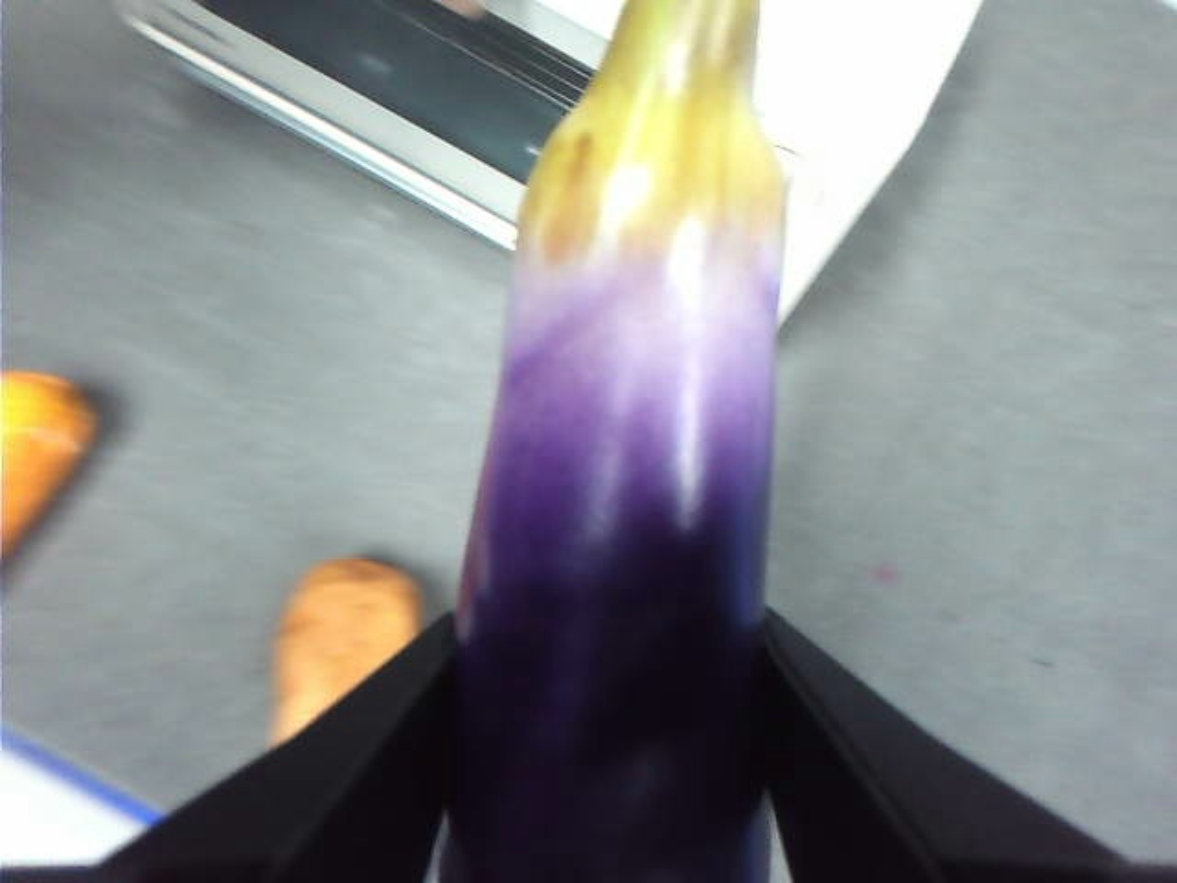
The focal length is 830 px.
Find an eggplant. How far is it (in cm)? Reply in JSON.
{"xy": [611, 607], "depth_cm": 8.7}
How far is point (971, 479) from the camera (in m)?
0.461
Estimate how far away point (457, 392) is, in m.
0.429
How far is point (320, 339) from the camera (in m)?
0.426
